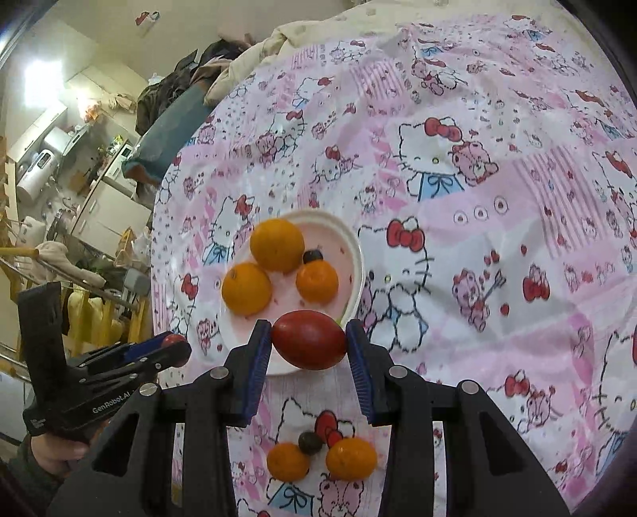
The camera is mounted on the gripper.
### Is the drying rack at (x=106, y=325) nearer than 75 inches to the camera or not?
Yes.

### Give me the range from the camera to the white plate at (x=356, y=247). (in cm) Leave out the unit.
24

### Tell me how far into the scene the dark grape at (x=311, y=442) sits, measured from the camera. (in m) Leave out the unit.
0.19

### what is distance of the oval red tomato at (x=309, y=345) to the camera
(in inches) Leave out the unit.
4

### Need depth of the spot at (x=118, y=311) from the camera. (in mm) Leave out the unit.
1700

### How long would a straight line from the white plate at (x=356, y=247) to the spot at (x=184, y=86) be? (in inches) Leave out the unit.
34

